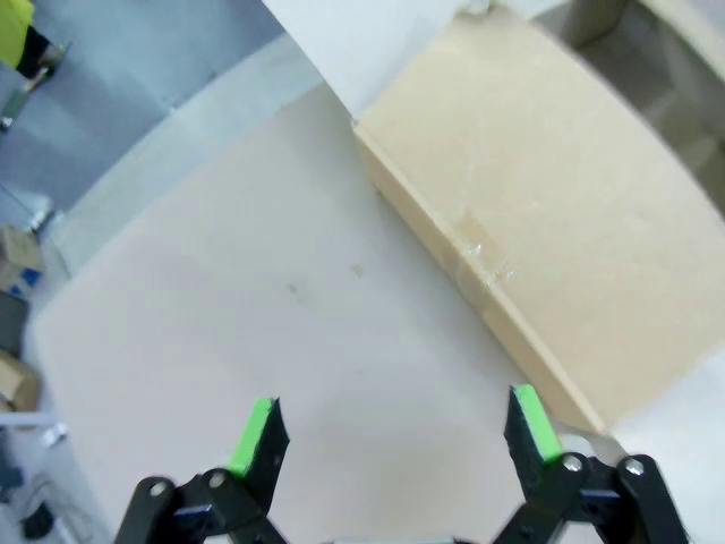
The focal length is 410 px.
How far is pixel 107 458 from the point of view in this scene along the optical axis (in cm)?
33.8

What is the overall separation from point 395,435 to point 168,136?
1.680 meters

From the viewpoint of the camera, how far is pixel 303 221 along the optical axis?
357mm

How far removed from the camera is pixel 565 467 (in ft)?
0.281

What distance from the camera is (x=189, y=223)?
14.79 inches

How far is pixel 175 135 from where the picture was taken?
5.078ft

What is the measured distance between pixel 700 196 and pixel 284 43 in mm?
1777

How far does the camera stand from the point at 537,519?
0.071m

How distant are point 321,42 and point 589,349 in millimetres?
253

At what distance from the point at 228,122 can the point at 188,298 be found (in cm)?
137.3

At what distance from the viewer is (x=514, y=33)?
0.191 m

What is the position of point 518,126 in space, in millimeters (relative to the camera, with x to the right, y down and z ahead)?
(84, -82, 201)

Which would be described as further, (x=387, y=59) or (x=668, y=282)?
(x=387, y=59)

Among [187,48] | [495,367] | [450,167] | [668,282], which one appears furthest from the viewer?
[187,48]

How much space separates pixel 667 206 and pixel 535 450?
14.8 cm

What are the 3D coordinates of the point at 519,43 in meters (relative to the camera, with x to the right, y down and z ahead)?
(0.087, -0.130, 0.191)

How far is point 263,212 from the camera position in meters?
0.365

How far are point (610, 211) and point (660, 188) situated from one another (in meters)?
0.031

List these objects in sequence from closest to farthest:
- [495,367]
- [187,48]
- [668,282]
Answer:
1. [668,282]
2. [495,367]
3. [187,48]

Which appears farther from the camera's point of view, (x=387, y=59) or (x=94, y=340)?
(x=94, y=340)

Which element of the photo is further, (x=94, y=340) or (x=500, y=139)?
(x=94, y=340)

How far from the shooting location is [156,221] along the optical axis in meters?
0.383

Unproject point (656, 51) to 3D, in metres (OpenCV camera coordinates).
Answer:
(0.318, -0.245, 0.312)
